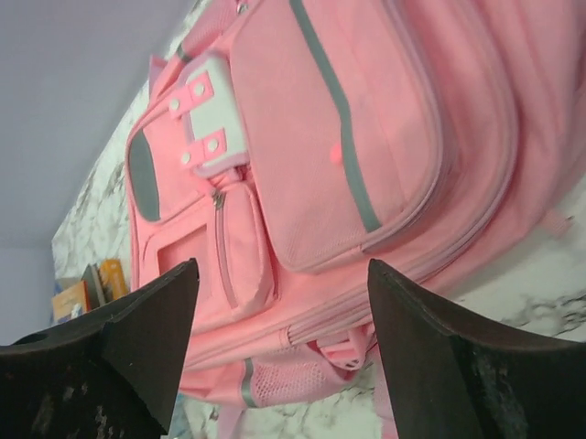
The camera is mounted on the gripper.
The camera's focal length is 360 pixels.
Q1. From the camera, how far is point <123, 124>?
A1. About 0.621 m.

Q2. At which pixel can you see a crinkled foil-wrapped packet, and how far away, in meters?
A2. I don't see any crinkled foil-wrapped packet in this image.

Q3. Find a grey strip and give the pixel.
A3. <340, 110>

